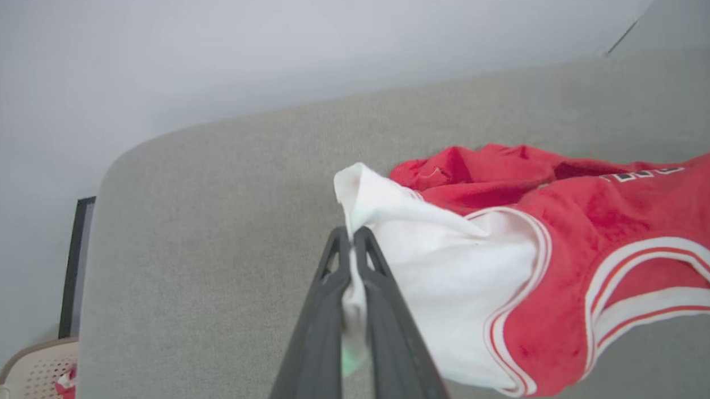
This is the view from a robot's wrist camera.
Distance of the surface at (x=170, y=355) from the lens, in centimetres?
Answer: Its depth is about 26.6 cm.
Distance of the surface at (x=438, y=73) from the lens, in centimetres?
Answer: Its depth is about 52.0 cm.
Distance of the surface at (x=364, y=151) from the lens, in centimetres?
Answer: Its depth is about 35.0 cm.
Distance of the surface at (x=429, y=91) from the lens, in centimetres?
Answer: Its depth is about 39.5 cm.
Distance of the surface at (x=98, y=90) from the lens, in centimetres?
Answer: Its depth is about 41.5 cm.
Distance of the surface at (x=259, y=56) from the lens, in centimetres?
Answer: Its depth is about 42.5 cm.
